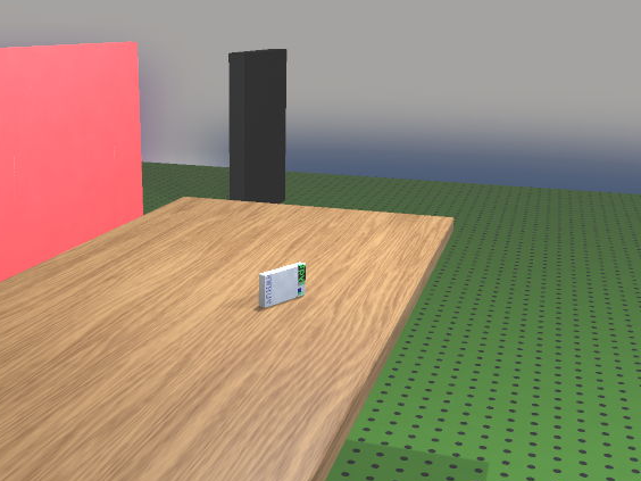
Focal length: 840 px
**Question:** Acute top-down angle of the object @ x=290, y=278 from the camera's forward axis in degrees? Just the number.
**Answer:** 40

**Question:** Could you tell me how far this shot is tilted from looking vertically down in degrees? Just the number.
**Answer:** 75

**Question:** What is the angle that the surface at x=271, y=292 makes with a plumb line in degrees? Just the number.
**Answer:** 0

